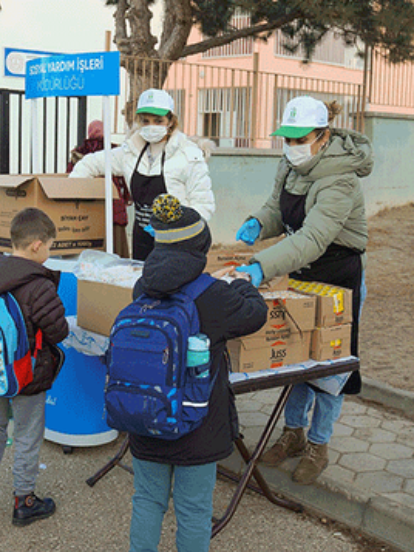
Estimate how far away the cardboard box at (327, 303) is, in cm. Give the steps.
Edge pixels: (287, 288), (352, 296)
Real size ≈ 30.6 cm
Size in pixels = √((352 - 287)² + (296 - 288)²) = 65 px
Focal length ≈ 840 px
Depth = focal length × real size / size in pixels = 840 × 30.6 / 65 = 395.4 cm
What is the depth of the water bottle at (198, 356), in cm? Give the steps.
Edge pixels: (198, 333), (198, 378)
Real size ≈ 15.6 cm
Size in pixels = 378 - 333 = 45 px
Depth = focal length × real size / size in pixels = 840 × 15.6 / 45 = 291.2 cm
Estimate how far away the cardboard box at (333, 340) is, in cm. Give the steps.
Edge pixels: (310, 342), (351, 342)
Real size ≈ 18.9 cm
Size in pixels = 351 - 310 = 41 px
Depth = focal length × real size / size in pixels = 840 × 18.9 / 41 = 387.2 cm
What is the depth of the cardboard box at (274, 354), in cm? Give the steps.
Edge pixels: (229, 355), (310, 349)
Real size ≈ 36.0 cm
Size in pixels = √((310 - 229)² + (355 - 349)²) = 81 px
Depth = focal length × real size / size in pixels = 840 × 36.0 / 81 = 373.3 cm
